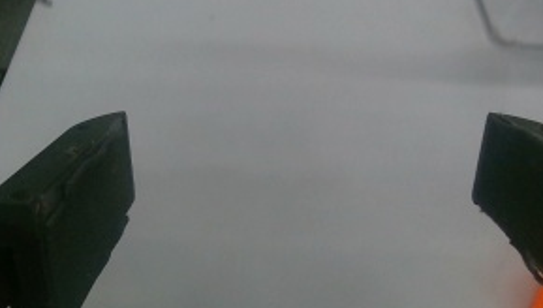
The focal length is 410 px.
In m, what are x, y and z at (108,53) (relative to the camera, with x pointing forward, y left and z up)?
(0.170, 0.070, 0.043)

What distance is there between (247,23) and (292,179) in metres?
0.079

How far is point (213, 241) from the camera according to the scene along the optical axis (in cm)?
13.7

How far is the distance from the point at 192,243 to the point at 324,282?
0.045m

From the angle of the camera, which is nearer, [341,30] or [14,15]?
[341,30]

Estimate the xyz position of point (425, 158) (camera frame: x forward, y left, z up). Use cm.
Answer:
(15.8, -5.9, -0.2)

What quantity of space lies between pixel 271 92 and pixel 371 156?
0.047m

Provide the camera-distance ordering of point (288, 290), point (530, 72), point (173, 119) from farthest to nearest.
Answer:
point (530, 72)
point (173, 119)
point (288, 290)

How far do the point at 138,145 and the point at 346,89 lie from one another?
0.285 ft

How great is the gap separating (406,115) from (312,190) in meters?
0.053

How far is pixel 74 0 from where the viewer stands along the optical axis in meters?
0.183

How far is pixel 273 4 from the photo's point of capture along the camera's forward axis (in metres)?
0.190

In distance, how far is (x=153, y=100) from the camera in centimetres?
16.0

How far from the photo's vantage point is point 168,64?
169 mm

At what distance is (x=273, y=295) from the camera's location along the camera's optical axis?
0.131m

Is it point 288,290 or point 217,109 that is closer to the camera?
point 288,290

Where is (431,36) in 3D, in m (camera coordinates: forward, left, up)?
(0.188, -0.074, 0.055)

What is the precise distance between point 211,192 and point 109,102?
5.6cm

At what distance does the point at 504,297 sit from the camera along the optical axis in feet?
0.448

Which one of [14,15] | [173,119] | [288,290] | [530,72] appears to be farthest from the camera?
[14,15]

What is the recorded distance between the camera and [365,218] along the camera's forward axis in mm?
145

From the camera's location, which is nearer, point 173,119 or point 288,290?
point 288,290

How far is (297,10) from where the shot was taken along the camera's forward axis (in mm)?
190
